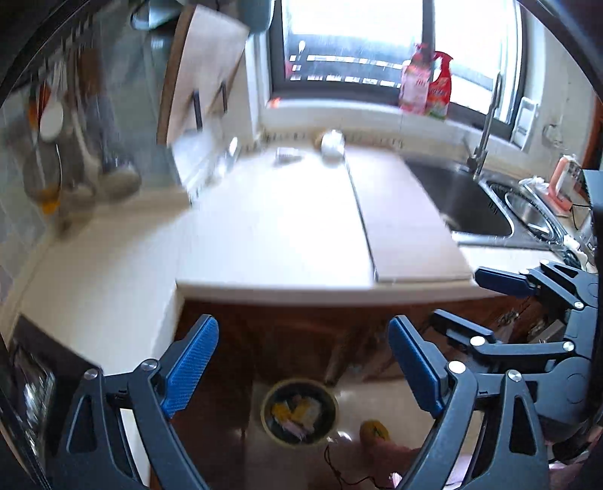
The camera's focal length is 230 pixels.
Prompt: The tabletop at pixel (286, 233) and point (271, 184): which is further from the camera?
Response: Point (271, 184).

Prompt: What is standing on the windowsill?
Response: Two bottles, one pink and one red.

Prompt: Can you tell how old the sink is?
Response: No, I can't tell its age from the photo.

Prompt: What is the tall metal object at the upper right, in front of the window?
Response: A faucet.

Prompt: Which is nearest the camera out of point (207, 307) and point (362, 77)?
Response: Point (207, 307).

